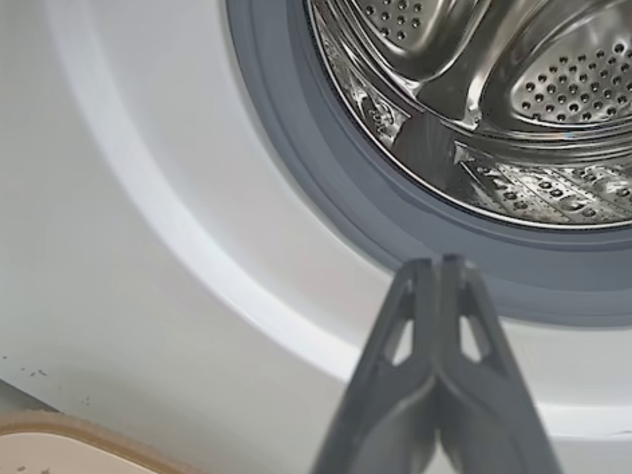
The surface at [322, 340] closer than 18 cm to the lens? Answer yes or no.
no
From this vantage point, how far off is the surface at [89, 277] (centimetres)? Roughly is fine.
roughly 44 cm
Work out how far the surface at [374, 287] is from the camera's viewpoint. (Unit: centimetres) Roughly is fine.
roughly 41 cm
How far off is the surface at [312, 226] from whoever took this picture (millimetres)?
roughly 395 mm
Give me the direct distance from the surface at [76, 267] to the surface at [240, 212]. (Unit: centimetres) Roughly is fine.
roughly 11 cm
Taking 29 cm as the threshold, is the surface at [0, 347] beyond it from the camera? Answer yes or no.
yes
